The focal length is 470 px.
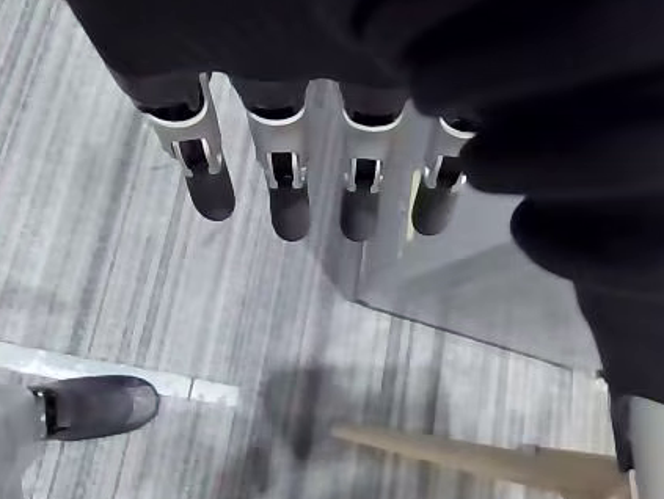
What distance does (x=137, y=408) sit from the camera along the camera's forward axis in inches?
22.31

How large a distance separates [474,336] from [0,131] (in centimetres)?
70.6

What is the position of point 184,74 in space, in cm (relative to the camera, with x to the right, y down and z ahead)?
(-2.6, -3.1, 9.2)

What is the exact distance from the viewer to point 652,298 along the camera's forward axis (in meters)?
0.060

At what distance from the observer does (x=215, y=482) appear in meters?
0.596

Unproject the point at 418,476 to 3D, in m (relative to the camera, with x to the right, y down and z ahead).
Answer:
(0.133, 0.352, 0.698)

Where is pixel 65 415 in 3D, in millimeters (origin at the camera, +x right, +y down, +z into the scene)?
(-272, 172, 508)

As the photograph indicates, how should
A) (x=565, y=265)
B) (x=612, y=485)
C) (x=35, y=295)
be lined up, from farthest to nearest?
1. (x=35, y=295)
2. (x=612, y=485)
3. (x=565, y=265)

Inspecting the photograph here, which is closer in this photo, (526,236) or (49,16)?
(526,236)

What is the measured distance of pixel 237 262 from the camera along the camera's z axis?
2.211 feet

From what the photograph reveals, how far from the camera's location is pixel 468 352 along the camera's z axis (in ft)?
2.581

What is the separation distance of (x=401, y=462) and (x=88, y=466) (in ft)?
1.353

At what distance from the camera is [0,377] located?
0.551 metres

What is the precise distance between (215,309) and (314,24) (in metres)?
0.609

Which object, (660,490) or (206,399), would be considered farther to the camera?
(206,399)

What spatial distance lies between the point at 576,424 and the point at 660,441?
3.017 ft

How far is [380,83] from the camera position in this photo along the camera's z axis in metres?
0.084

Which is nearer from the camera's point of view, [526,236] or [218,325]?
[526,236]

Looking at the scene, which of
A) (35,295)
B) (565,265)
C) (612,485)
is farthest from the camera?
(35,295)

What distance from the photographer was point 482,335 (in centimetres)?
76.4

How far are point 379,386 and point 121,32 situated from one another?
2.242ft

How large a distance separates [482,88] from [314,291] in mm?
654

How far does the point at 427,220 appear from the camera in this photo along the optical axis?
0.176 m
